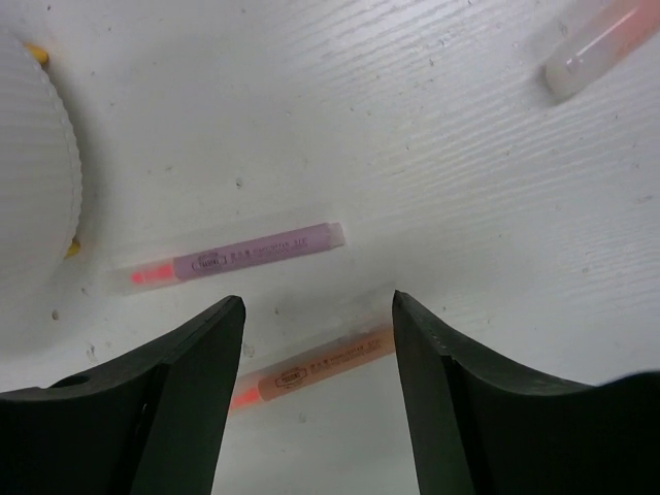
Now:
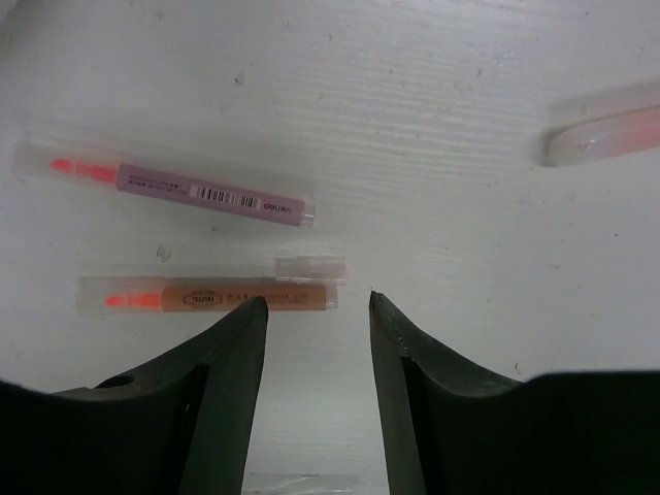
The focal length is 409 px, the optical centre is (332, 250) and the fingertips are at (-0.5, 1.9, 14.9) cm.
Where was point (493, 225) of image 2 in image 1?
[538, 189]
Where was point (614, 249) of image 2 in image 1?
out of view
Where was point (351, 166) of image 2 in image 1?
[361, 204]
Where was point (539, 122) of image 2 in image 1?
[523, 68]
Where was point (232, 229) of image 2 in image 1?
[291, 304]
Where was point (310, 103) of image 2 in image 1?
[301, 172]
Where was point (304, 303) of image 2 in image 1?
[379, 348]
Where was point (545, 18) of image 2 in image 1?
out of view
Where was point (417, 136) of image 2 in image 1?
[406, 148]
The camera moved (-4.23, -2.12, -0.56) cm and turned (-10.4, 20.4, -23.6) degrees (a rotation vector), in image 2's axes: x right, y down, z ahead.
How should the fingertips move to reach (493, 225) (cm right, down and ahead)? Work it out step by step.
Same point in image 1: (538, 189)
Lens distortion: small
Without the rotation = (538, 189) rotated by (10.4, -20.4, 23.6) degrees = (404, 176)
Parallax in x = 404 - 493 = -89 px
Pixels from centre = 404 - 332 = 72 px
Depth = (focal length * move right - pixels from centre * move ahead) / parallax = (409 * (-4.23) - 72 * (-0.56)) / (-89) = (-1730.07 - (-40.32)) / (-89) = -1689.75 / (-89) = 19.0 cm
Right of the camera = (x - centre x) * depth / focal length = (493 - 332) * 19.0 / 409 = 7.5 cm
Down from the camera = (y - centre y) * depth / focal length = (225 - 250) * 19.0 / 409 = -1.2 cm
Offset = (right, down, depth) - fingertips = (7.5, -1.2, 19.0) - (-0.5, 1.9, 14.9) = (8.0, -3.1, 4.1) cm
If I closed now, would that point be between the fingertips? no
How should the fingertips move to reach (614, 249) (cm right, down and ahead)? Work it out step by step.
Same point in image 1: out of view, so can't triangulate
Depth ≈ 20.2 cm
Right of the camera ≈ 14.1 cm
Down from the camera ≈ -0.1 cm
Offset = (right, down, depth) - fingertips = (14.1, -0.1, 20.2) - (-0.5, 1.9, 14.9) = (14.6, -2.0, 5.3) cm
If I closed now, would that point be between the fingertips? no
